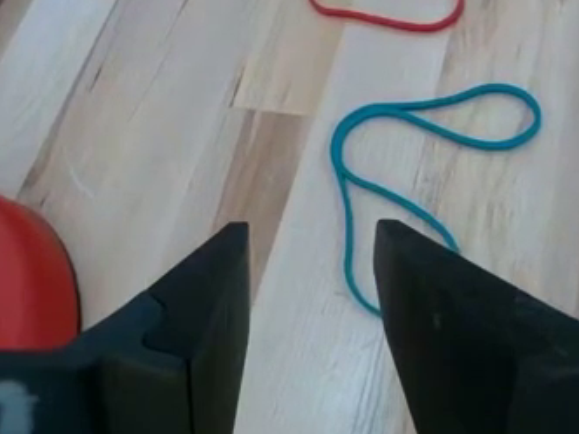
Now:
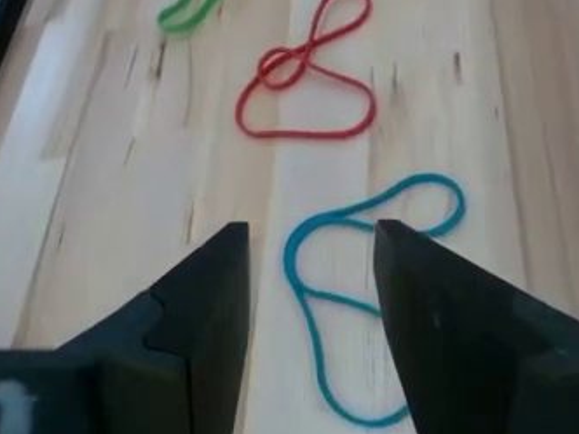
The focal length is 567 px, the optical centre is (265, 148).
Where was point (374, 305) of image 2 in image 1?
[418, 204]
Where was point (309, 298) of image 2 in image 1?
[351, 186]
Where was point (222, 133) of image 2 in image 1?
[289, 3]
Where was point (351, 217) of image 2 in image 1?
[413, 113]
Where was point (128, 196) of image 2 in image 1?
[175, 48]
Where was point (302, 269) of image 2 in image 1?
[349, 155]
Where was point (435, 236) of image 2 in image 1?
[500, 149]
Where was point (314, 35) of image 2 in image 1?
out of view
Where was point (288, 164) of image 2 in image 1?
[355, 48]
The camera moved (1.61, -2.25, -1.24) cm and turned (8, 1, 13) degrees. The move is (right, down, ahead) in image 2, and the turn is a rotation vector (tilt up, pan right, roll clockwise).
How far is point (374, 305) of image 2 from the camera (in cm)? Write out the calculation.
In image 1: (418, 204)
Lens distortion: small
With the camera's turn undone = (418, 204) rotated by (-8, -1, -13) degrees = (428, 249)
Shift in y = 249 − 305 = -56 px
Pixels from centre = 249 − 148 = 101 px
Depth = (focal length × move down − pixels from centre × move ahead) / shift = (567 × (-2.25) − 101 × (-1.24)) / (-56) = (-1275.75 − (-125.24)) / (-56) = -1150.51 / (-56) = 20.5 cm
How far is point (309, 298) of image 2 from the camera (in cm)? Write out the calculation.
In image 1: (351, 186)
Lens distortion: small
With the camera's turn undone = (351, 186) rotated by (-8, -1, -13) degrees = (358, 246)
Shift in y = 246 − 298 = -52 px
Pixels from centre = 246 − 148 = 98 px
Depth = (focal length × move down − pixels from centre × move ahead) / shift = (567 × (-2.25) − 98 × (-1.24)) / (-52) = (-1275.75 − (-121.52)) / (-52) = -1154.23 / (-52) = 22.2 cm
